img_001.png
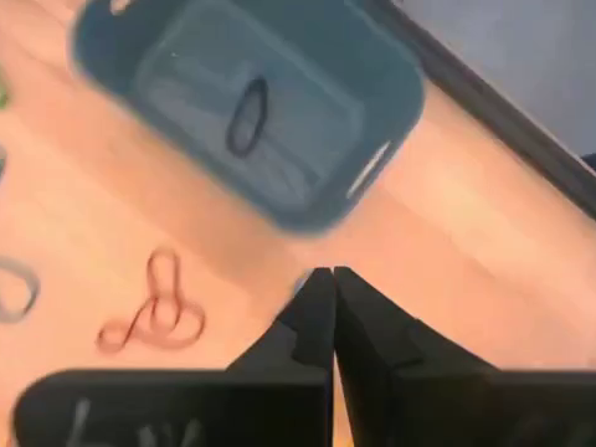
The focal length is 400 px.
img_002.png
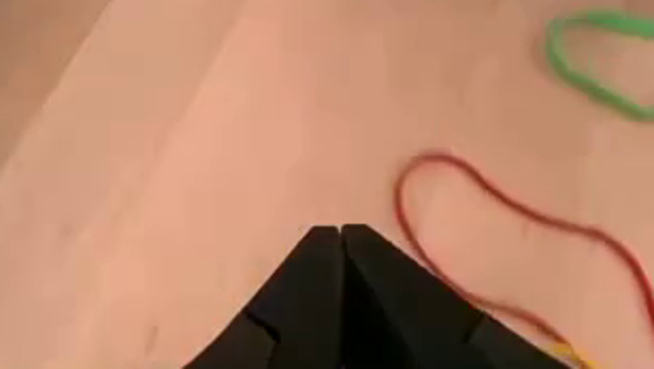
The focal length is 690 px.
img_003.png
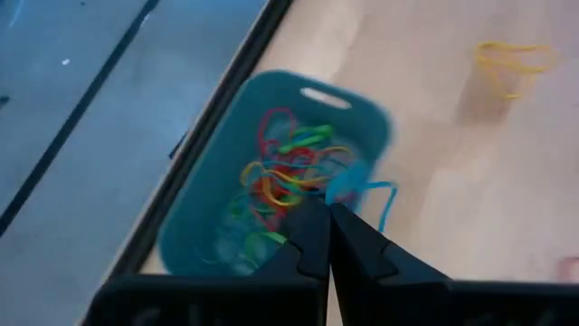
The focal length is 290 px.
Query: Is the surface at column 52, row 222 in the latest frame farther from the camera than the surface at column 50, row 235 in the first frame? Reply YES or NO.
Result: YES
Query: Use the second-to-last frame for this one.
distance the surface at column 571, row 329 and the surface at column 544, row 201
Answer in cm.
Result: 4.5
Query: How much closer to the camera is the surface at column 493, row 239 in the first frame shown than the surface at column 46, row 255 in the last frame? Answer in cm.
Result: 87.3
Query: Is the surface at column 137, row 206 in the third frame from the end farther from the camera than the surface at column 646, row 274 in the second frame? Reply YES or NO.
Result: YES
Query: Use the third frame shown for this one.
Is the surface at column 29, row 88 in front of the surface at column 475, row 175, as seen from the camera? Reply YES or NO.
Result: NO
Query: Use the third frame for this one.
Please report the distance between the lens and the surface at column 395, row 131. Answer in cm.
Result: 32.3
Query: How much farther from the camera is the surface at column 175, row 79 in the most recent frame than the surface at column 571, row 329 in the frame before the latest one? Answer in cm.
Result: 117.8
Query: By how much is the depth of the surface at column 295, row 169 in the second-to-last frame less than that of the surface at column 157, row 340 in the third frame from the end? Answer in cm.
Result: 5.7
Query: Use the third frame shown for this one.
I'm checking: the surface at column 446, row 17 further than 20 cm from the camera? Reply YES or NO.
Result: YES
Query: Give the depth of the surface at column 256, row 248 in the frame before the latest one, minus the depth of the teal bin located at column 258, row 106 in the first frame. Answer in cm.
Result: -8.2
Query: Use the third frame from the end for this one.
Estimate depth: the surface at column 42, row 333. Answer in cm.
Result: 29.1
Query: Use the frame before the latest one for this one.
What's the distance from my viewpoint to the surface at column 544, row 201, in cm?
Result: 26.0
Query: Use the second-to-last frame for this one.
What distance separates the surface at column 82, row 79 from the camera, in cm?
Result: 24.7
